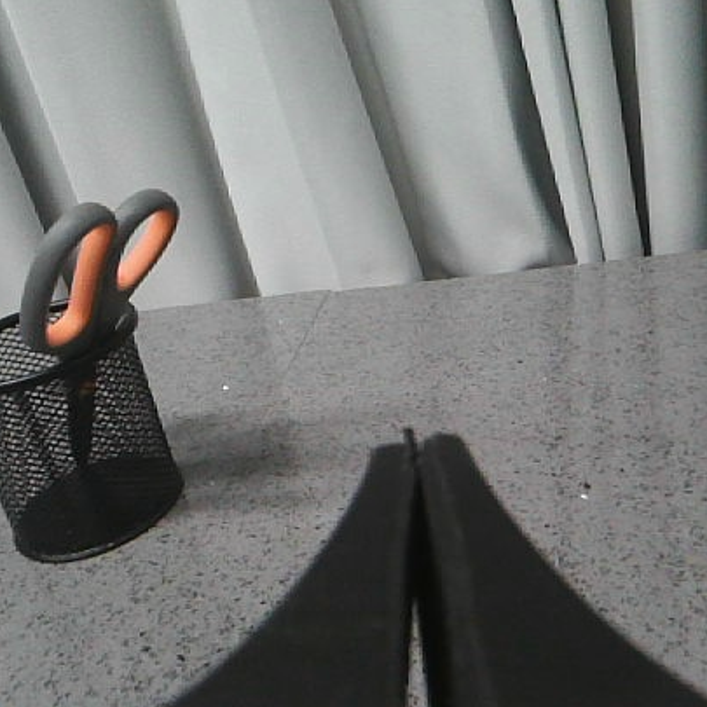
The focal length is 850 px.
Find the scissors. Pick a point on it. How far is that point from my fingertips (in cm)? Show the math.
Where the fingertips would meet: at (425, 503), depth ~ 11.7 cm
Scissors: at (105, 276), depth ~ 34.9 cm
Ahead = object depth - fingertip depth = 34.9 - 11.7 = 23.2 cm
Right of the fingertips ~ -12.9 cm
Down from the fingertips ~ -3.0 cm
Total distance = sqrt(ahead**2 + right**2 + down**2) = sqrt(23.2**2 + (-12.9)**2 + (-3.0)**2) = 26.7 cm
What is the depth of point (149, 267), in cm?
36.7
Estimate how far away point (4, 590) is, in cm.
38.8
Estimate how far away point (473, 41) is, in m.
0.595
